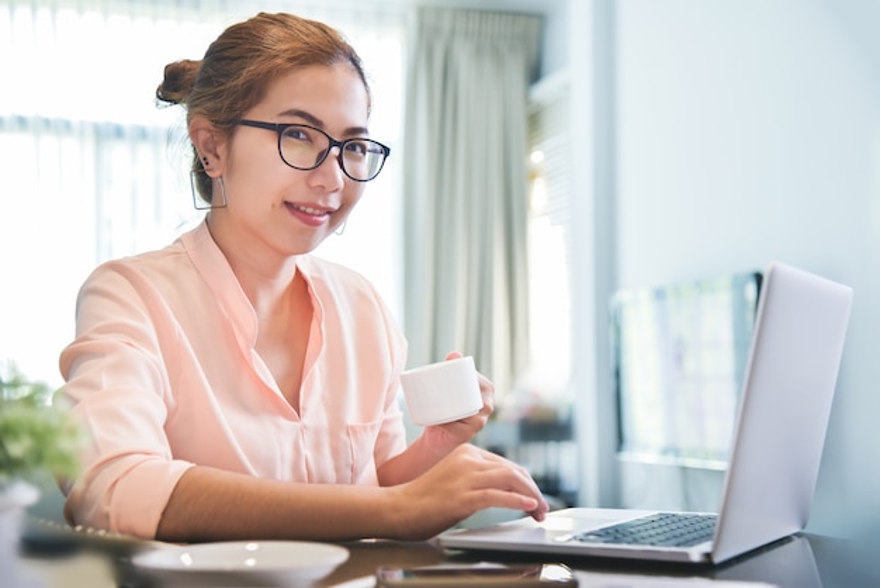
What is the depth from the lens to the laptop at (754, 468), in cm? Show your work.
Edges: (506, 552), (838, 283)
Actual size parallel to the image plane: about 39.6 cm
Size in the image = sqrt((838 - 506)^2 + (552 - 283)^2) = 427 px
Focal length: about 1010 px
Distance from the camera = focal length * actual size / size in the image = 1010 * 39.6 / 427 = 93.7 cm
